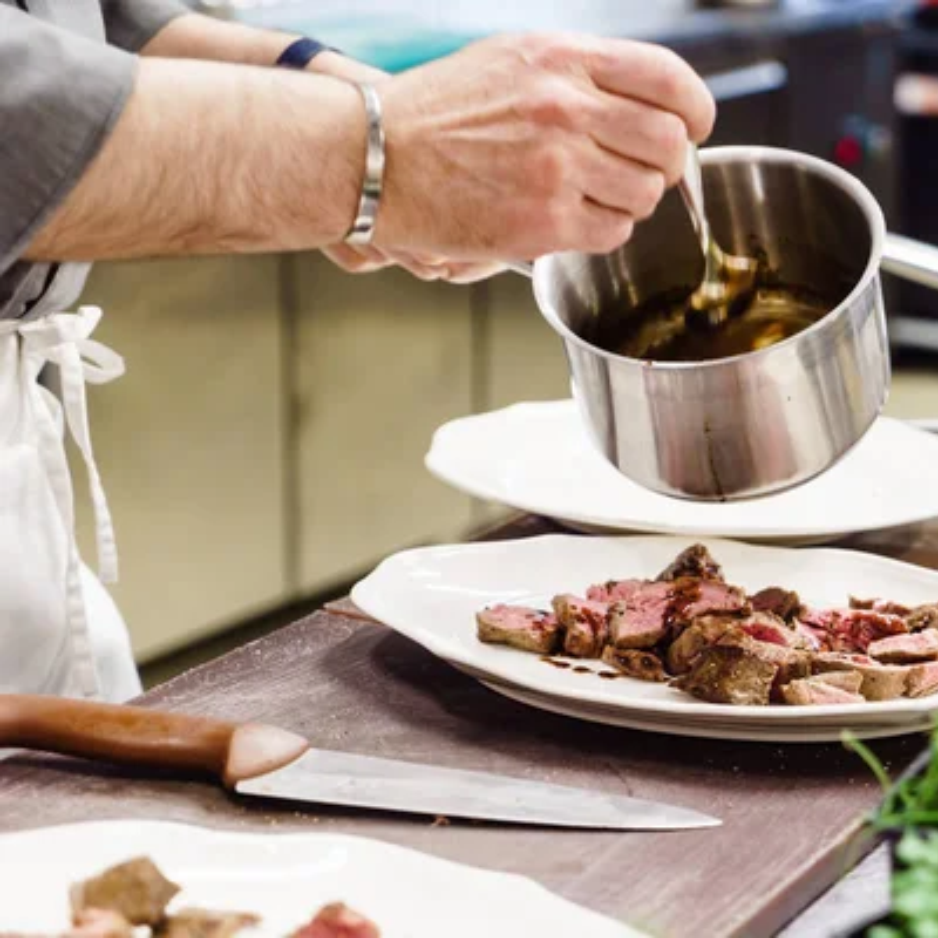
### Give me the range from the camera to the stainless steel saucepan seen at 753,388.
1.17 m

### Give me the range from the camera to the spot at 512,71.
1.13 m

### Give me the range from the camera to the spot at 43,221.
1.10 m

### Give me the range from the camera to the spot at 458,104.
1.13 m

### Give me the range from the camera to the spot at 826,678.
1.15 m

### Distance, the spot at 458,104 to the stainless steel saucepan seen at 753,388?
0.17 m

